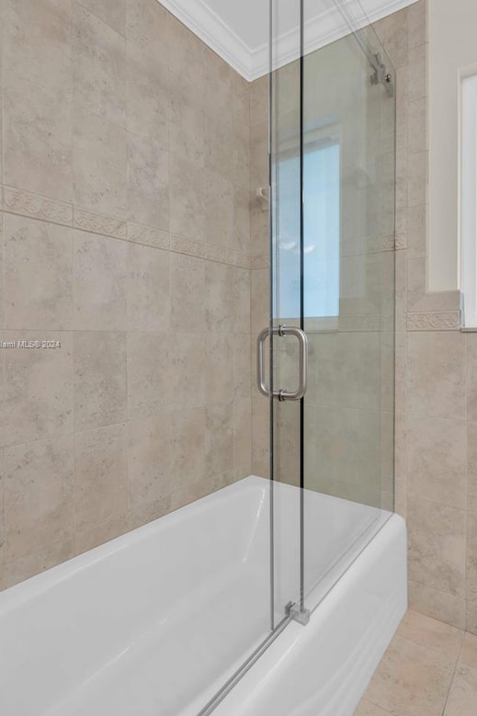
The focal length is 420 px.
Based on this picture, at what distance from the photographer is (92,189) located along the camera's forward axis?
143 centimetres

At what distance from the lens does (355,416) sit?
155cm

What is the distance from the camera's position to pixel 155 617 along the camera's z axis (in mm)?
1516

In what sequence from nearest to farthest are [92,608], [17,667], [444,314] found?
1. [17,667]
2. [92,608]
3. [444,314]

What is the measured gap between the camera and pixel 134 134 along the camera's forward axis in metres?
1.56

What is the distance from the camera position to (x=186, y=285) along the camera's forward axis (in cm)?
182

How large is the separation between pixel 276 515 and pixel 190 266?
1.11 metres

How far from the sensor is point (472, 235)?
1.64m

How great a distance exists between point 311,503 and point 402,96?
5.40ft

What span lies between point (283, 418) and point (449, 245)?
1038 millimetres

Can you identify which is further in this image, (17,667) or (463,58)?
(463,58)

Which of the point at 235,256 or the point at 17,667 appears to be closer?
the point at 17,667

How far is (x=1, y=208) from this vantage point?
1190mm

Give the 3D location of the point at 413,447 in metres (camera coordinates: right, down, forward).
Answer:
(0.72, 0.37, 1.78)

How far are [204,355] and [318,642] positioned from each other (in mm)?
1169

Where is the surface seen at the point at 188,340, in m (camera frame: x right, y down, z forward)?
(-0.22, -0.08, 1.85)

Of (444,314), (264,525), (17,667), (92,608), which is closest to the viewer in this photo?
(17,667)

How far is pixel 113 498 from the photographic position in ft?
5.05

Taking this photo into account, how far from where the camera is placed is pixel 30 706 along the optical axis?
1.14 meters

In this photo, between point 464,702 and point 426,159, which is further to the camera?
point 426,159

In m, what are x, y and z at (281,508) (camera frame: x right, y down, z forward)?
(0.12, 0.41, 1.18)

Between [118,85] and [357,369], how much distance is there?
1339 millimetres

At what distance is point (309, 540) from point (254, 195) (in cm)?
170
